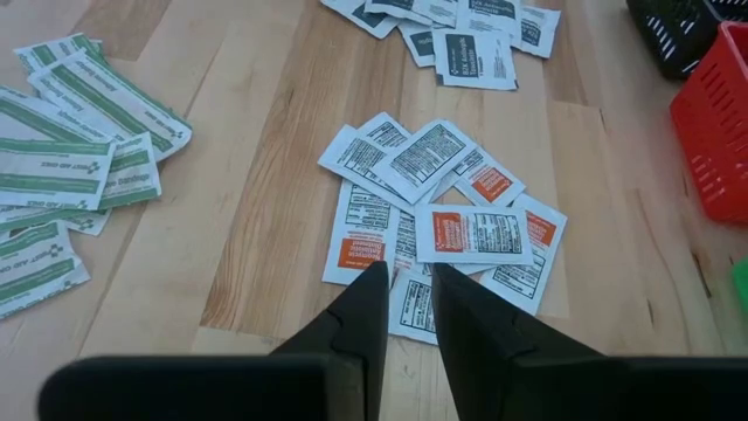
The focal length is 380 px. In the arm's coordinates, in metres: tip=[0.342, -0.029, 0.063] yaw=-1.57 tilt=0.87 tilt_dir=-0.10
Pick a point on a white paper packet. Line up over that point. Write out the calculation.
White paper packet: at (42, 269)
Going straight down, the gripper lands at: (374, 329)
Offset right in the picture ≈ -0.150 m
Offset up in the picture ≈ 0.021 m
Picture right, in the arm's axes = (cos(yaw), sin(yaw)) = (cos(-1.57), sin(-1.57)) = (0.001, -1.000)
Picture up, in the arm's axes = (-sin(yaw), cos(yaw)) = (1.000, 0.001)
Move = offset right * picture right + offset up * picture up = -0.150 * (0.001, -1.000) + 0.021 * (1.000, 0.001) = (0.021, 0.150) m
Target = tip + move = (0.342, -0.029) + (0.021, 0.150) = (0.363, 0.121) m
Length of the move = sqrt(0.021^2 + 0.150^2) = 0.151 m
Already lined up (within 0.02 m)? 0.151 >= 0.02, so no
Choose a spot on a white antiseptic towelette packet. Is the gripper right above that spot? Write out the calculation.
White antiseptic towelette packet: at (78, 83)
Going straight down, the gripper lands at: (374, 329)
Offset right in the picture ≈ -0.167 m
Offset up in the picture ≈ 0.124 m
Picture right, in the arm's axes = (cos(yaw), sin(yaw)) = (cos(-1.57), sin(-1.57)) = (0.001, -1.000)
Picture up, in the arm's axes = (-sin(yaw), cos(yaw)) = (1.000, 0.001)
Move = offset right * picture right + offset up * picture up = -0.167 * (0.001, -1.000) + 0.124 * (1.000, 0.001) = (0.124, 0.167) m
Target = tip + move = (0.342, -0.029) + (0.124, 0.167) = (0.466, 0.138) m
Length of the move = sqrt(0.124^2 + 0.167^2) = 0.208 m
Lined up (within 0.02 m)? 0.208 >= 0.02, so no
